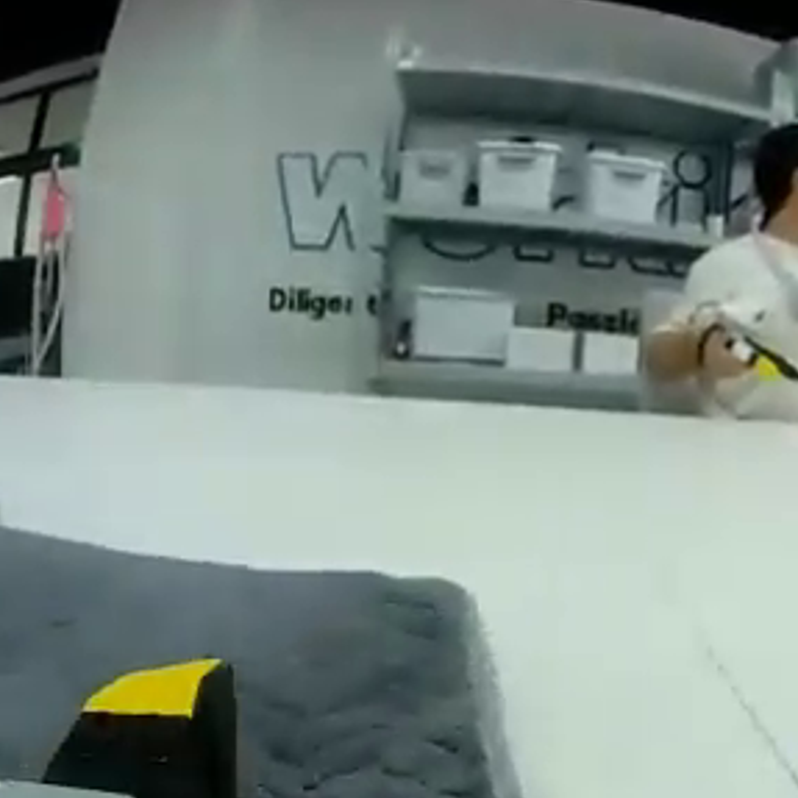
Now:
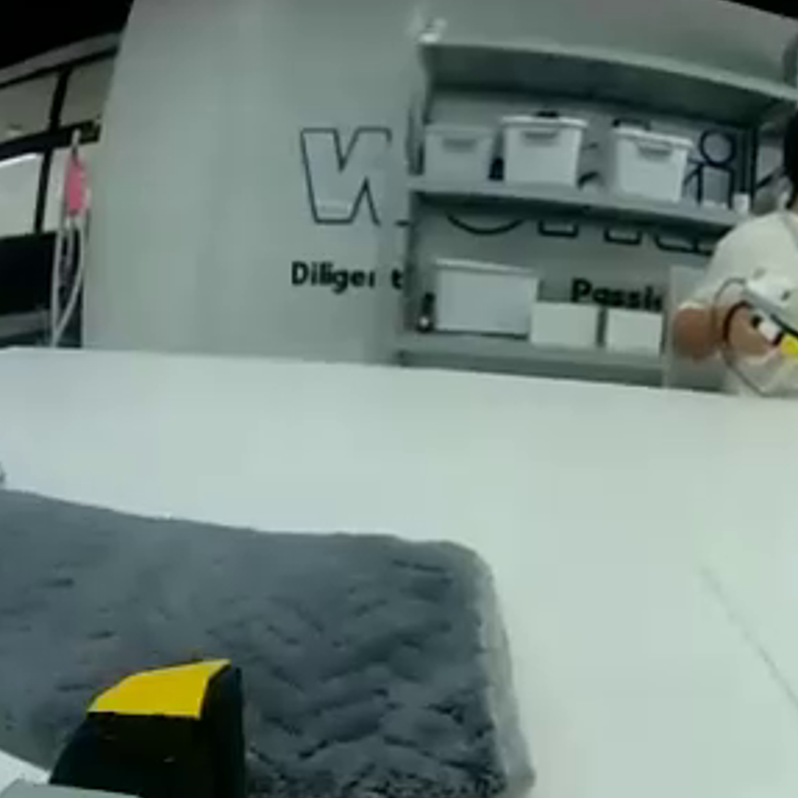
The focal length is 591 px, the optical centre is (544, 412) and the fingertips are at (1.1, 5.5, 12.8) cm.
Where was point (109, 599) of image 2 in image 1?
[107, 638]
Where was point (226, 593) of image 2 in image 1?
[222, 630]
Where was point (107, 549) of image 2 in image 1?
[102, 587]
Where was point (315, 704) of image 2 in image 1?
[315, 739]
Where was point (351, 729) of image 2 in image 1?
[351, 762]
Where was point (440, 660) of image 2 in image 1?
[434, 694]
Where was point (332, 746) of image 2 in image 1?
[333, 778]
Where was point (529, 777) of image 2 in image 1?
out of view
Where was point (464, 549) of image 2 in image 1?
[453, 585]
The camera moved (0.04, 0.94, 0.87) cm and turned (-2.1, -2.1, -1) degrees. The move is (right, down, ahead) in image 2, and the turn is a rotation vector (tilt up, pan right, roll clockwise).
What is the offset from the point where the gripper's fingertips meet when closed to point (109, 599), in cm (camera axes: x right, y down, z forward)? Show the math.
In image 1: (107, 638)
Lens distortion: too large to triangulate
Depth ≈ 18.7 cm
Right of the camera ≈ -18.1 cm
Down from the camera ≈ 7.8 cm
From the fingertips = (right, down, depth) − fingertips = (-18.1, 7.8, 18.7) − (1.1, 5.5, 12.8) = (-19.2, 2.3, 5.9) cm
Between the fingers? no
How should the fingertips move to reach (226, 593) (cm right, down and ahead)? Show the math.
In image 1: (222, 630)
Lens distortion: too large to triangulate
Depth ≈ 20.4 cm
Right of the camera ≈ -12.8 cm
Down from the camera ≈ 7.3 cm
From the fingertips = (right, down, depth) − fingertips = (-12.8, 7.3, 20.4) − (1.1, 5.5, 12.8) = (-13.9, 1.8, 7.6) cm
Between the fingers? no
